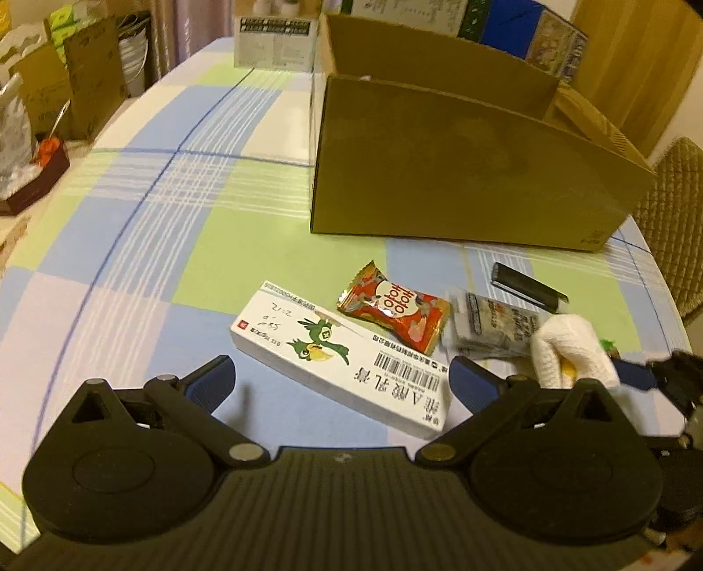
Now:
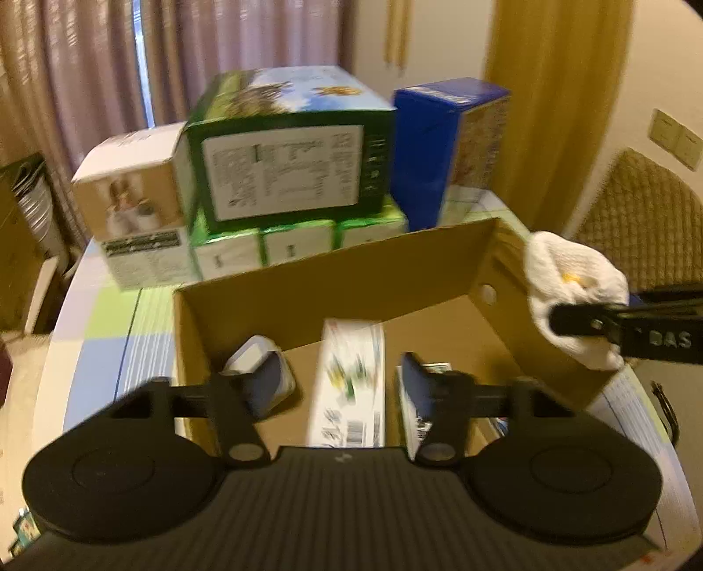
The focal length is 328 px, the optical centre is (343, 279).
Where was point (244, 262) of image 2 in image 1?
hidden
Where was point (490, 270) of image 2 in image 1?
[552, 119]
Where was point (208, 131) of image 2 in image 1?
out of view
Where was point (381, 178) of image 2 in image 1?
[478, 26]
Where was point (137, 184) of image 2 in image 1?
out of view
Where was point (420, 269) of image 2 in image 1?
[497, 88]
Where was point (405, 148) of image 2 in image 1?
[498, 27]
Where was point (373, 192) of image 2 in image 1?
[470, 35]
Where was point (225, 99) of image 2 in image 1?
out of view
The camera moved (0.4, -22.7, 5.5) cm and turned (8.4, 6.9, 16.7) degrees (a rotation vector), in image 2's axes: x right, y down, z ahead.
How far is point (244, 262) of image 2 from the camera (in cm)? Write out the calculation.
In image 1: hidden, so can't triangulate
Depth by eye ≈ 36.5 cm
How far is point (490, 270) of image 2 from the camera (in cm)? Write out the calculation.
In image 1: (552, 119)
Lens distortion: too large to triangulate
Depth by eye ≈ 36.7 cm
